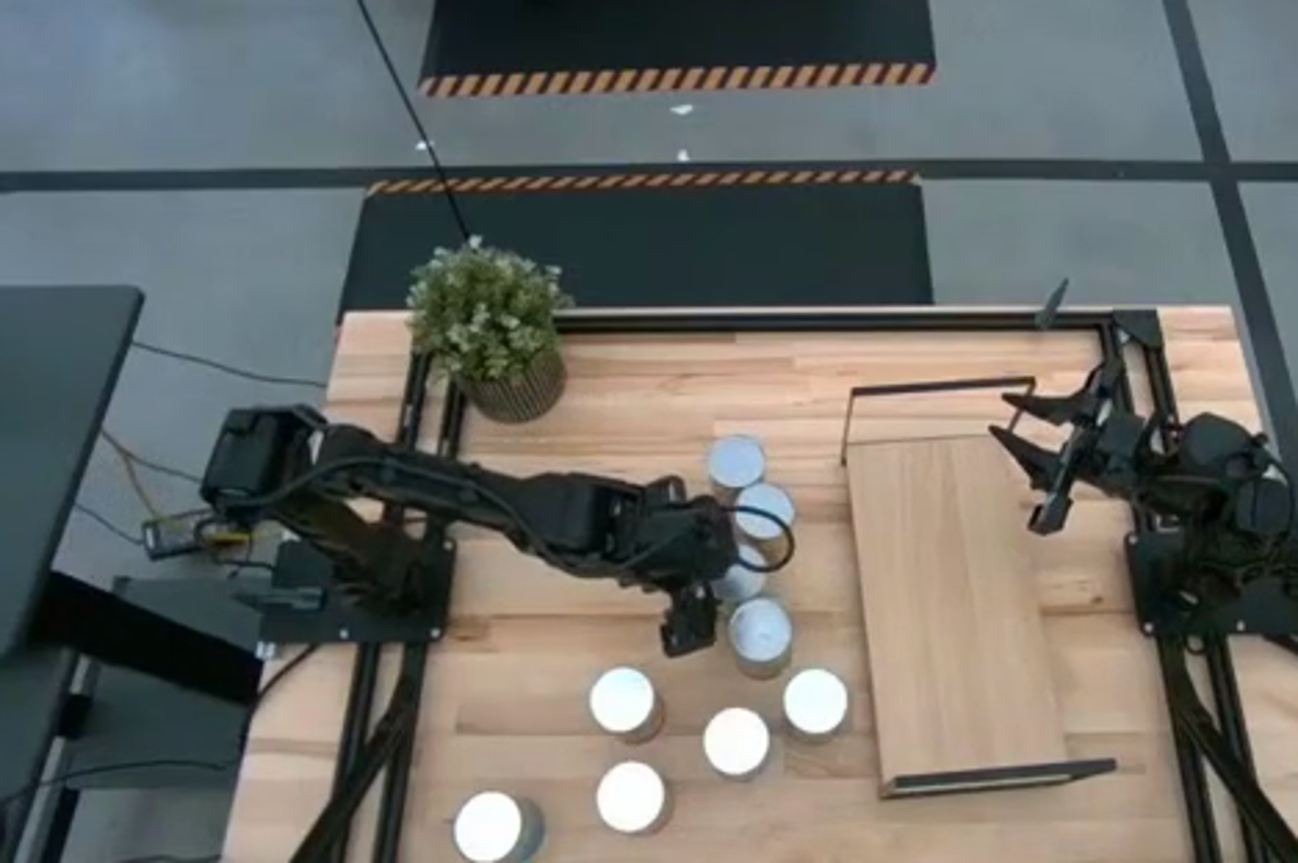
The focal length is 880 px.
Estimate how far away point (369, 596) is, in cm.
90.5
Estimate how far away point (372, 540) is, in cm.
87.9
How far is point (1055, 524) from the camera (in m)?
0.824
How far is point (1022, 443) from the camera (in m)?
0.859
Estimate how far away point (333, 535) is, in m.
0.800
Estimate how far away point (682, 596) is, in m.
0.882
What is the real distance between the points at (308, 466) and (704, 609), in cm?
37.2
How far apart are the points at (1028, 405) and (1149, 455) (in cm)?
12.3
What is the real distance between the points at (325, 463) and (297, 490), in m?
0.033
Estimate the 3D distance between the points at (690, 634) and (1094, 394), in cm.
45.8
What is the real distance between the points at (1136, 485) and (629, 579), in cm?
48.5
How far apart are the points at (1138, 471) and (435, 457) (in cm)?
62.9
